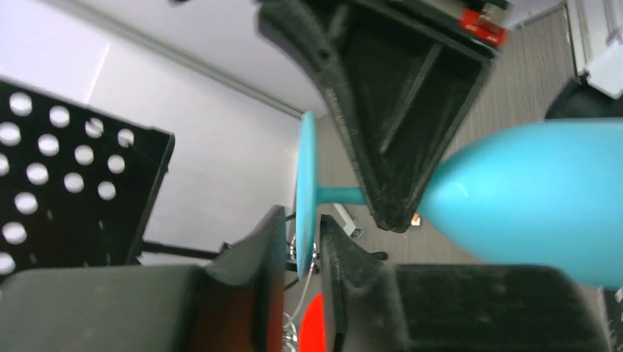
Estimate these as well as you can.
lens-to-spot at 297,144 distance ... 42 in
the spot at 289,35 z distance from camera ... 5 in
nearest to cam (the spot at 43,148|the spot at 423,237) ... the spot at 43,148
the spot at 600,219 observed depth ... 4 in
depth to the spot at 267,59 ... 33 in
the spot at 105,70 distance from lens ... 29 in
